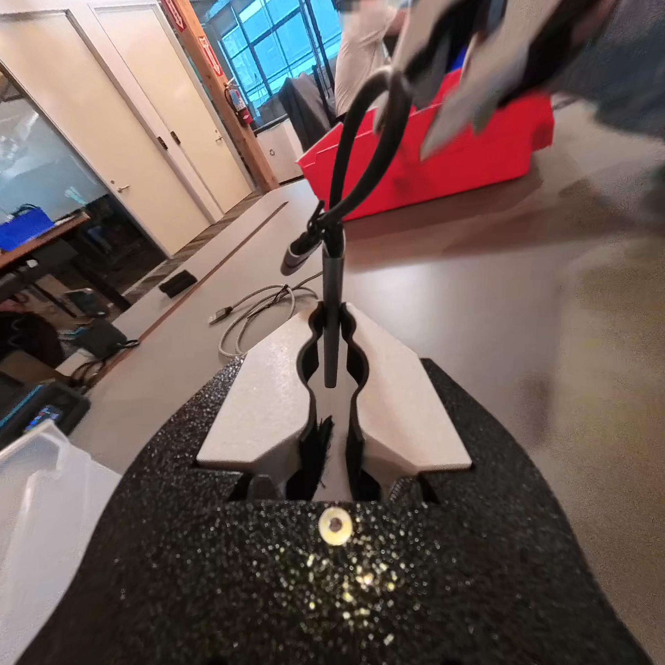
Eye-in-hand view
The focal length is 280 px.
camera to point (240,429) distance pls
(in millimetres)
Roughly 71 mm.
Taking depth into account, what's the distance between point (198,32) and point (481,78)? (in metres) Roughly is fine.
Approximately 4.00 m.
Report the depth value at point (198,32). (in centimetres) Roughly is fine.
It's about 269 cm away.
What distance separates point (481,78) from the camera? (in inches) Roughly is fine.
6 in from the camera.
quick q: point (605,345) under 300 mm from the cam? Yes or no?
Yes.
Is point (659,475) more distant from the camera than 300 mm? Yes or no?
No.
